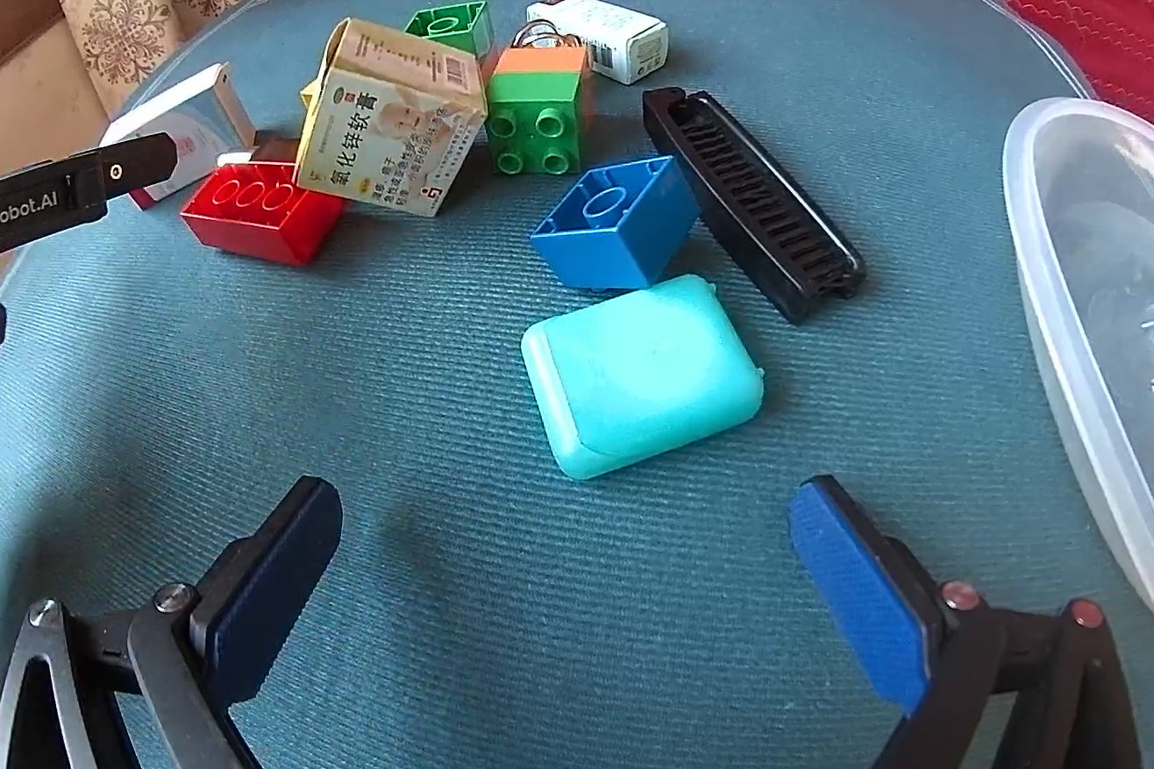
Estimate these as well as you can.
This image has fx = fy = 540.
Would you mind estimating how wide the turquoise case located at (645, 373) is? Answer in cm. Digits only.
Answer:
4.8
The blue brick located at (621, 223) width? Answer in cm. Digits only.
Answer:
4.3
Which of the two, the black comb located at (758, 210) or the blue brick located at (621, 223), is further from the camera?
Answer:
black comb
